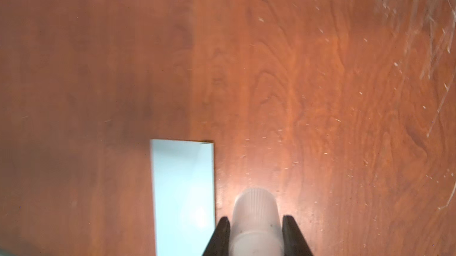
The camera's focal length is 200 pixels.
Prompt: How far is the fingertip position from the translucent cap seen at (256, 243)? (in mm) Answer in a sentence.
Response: The distance separating the translucent cap seen at (256, 243) from the fingertips is 14 mm.

